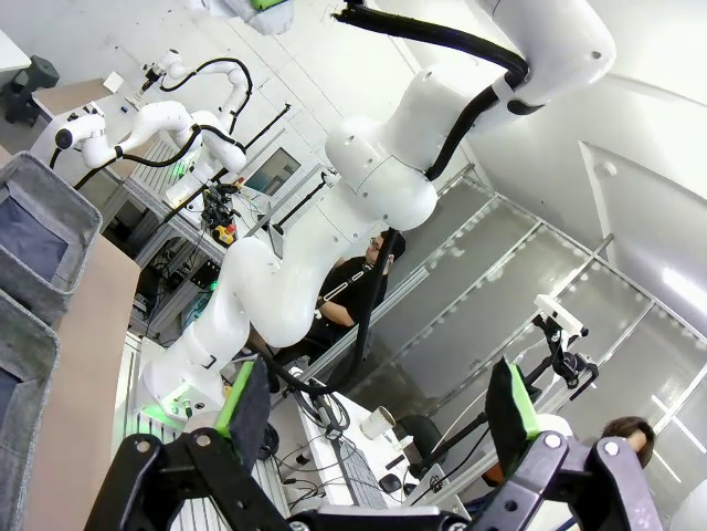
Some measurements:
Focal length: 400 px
Q1. Say the depth of the spot at pixel (479, 346).
A1. Roughly 2.80 m from the viewpoint.

Q2. Say the depth of the spot at pixel (464, 366).
A2. Roughly 2.78 m from the viewpoint.

Q3. Say the depth of the spot at pixel (250, 241).
A3. Roughly 0.78 m from the viewpoint.

Q4. Say the depth of the spot at pixel (312, 129).
A4. Roughly 3.26 m from the viewpoint.

Q5. Say the depth of the spot at pixel (136, 379).
A5. Roughly 0.76 m from the viewpoint.

